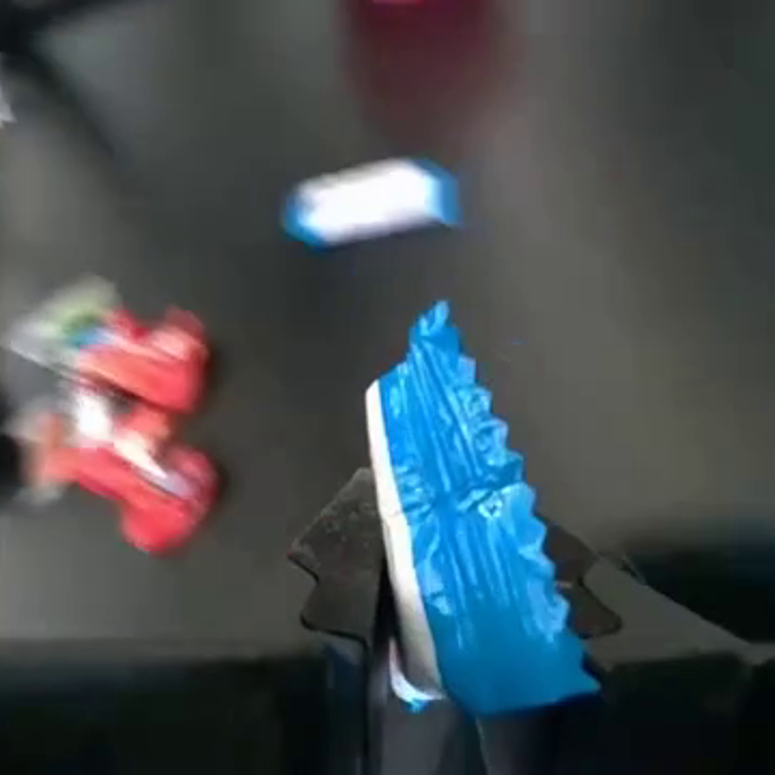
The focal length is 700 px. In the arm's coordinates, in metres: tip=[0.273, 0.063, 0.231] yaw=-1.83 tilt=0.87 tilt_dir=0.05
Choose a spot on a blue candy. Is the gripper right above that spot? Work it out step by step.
Blue candy: at (468, 517)
Where the gripper would land: (418, 502)
Gap right in the picture ≈ 0.013 m
Gap up in the picture ≈ -0.012 m
Picture right, in the arm's axes = (cos(yaw), sin(yaw)) = (cos(-1.83), sin(-1.83)) = (-0.256, -0.967)
Picture up, in the arm's axes = (-sin(yaw), cos(yaw)) = (0.967, -0.256)
Move = gap right · picture right + gap up · picture up = 0.013 · (-0.256, -0.967) + (-0.012) · (0.967, -0.256) = (-0.015, -0.009) m
Goal = tip + move = (0.273, 0.063) + (-0.015, -0.009) = (0.258, 0.054) m
Distance to move = √((-0.015)² + (-0.009)²) = 0.017 m
Lined up (within 0.02 m)? 0.017 < 0.02, so yes
